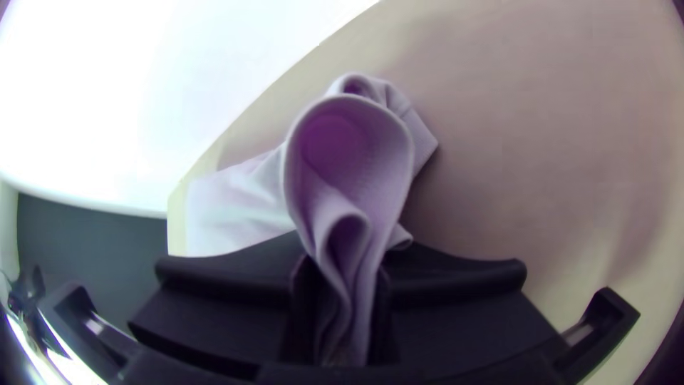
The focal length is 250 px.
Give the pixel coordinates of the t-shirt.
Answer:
(236,207)

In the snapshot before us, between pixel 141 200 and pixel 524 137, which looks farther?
pixel 141 200

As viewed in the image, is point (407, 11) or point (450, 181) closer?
point (450, 181)

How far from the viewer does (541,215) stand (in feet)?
0.210

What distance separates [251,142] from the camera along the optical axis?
0.704ft

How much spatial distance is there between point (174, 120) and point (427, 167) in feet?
1.089

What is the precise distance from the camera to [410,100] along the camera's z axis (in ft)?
0.362

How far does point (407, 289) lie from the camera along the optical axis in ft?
0.118

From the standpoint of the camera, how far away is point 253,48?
0.639 feet

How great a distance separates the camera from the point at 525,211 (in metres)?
0.069

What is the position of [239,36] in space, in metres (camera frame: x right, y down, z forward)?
(-0.087, -0.110, 0.179)

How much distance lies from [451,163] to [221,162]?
0.255 m

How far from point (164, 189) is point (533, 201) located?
0.795m

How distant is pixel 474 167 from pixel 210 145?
33.7 centimetres

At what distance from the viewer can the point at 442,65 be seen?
0.329 feet

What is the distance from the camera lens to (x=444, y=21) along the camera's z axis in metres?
0.101

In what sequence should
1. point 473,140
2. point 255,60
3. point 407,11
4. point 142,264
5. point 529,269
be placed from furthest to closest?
point 142,264 > point 255,60 > point 407,11 > point 473,140 > point 529,269

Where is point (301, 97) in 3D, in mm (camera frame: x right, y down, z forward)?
(-28, -47, 172)
